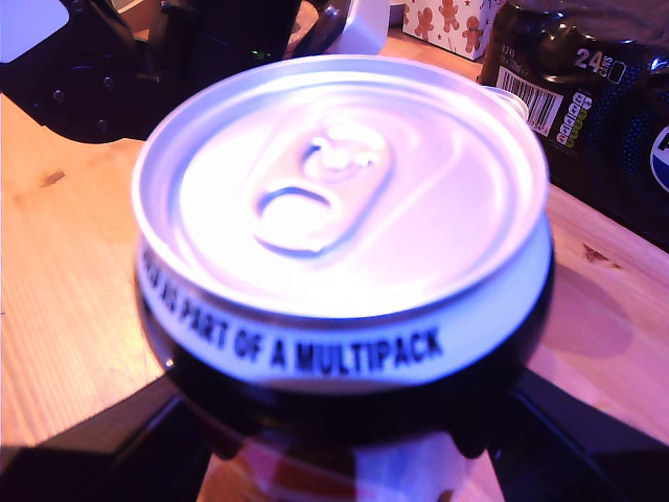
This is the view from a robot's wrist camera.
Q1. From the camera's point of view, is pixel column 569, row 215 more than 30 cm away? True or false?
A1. True

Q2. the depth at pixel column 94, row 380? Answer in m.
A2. About 0.296 m

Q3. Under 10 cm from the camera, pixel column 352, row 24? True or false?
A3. False

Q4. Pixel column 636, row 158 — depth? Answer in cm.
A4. About 32.5 cm

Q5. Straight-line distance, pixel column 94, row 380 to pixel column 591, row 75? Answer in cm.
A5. About 38.5 cm

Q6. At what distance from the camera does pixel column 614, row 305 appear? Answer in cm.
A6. About 31.1 cm

